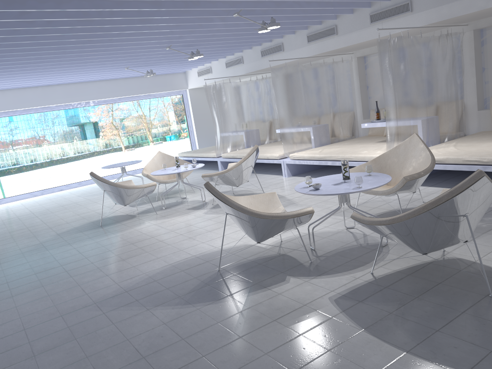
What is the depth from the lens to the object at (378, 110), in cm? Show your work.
Edge pixels: (377, 101), (377, 120)
True span across the line of sight ≈ 30.6 cm
Apparent span = 120 − 101 = 19 px
Focal length ≈ 430 px
Depth = focal length × true span ÷ apparent span = 430 × 30.6 ÷ 19 = 692.5 cm
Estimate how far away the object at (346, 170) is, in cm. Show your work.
Edge pixels: (344, 159), (346, 180)
True span across the line of sight ≈ 18.4 cm
Apparent span = √((346 − 344)² + (180 − 159)²) = 21 px
Depth = focal length × true span ÷ apparent span = 430 × 18.4 ÷ 21 = 376.8 cm
